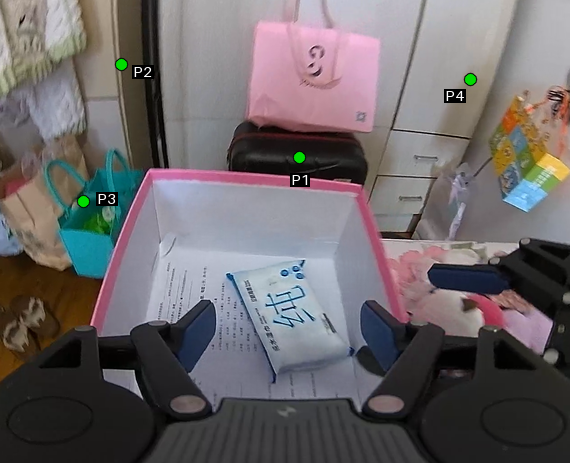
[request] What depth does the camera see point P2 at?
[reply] 85.5 centimetres.
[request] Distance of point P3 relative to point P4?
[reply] 124.6 centimetres.
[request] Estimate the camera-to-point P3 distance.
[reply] 82.6 centimetres.
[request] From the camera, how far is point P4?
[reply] 90.0 centimetres.
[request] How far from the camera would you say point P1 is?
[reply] 80.5 centimetres.
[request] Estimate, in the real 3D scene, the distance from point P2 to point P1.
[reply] 63.5 centimetres.
